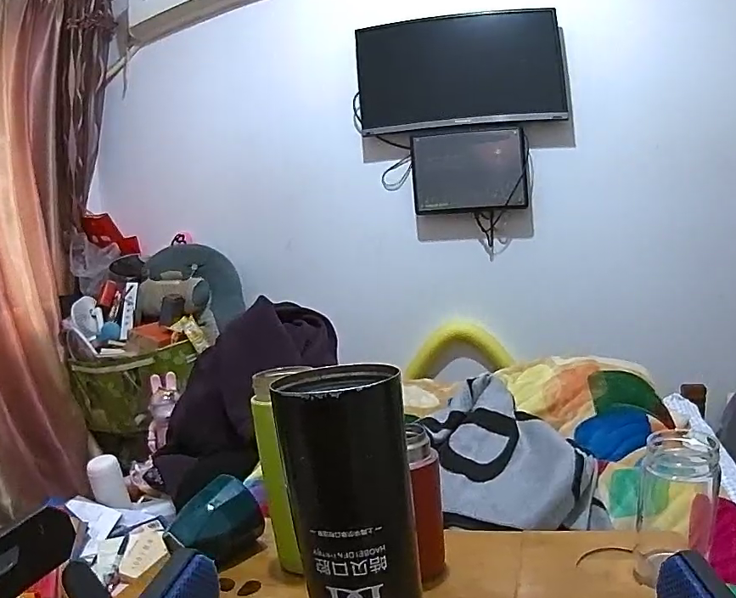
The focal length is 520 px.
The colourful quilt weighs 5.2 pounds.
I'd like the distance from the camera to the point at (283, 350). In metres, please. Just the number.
1.19
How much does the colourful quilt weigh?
5.2 pounds
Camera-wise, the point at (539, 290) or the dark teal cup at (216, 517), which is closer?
dark teal cup at (216, 517)
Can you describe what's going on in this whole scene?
Several bottles and cups, including a tall black one and a clear glass one, sit on a wooden table in a cluttered room. Behind them are a dark piece of cloth, a grey and black fabric, and a colourful quilt, with a heap of assorted items by the curtain on the left. Two dark screens hang on the pale wall.
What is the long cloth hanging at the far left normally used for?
Covering a window
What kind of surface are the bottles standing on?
A wooden tabletop
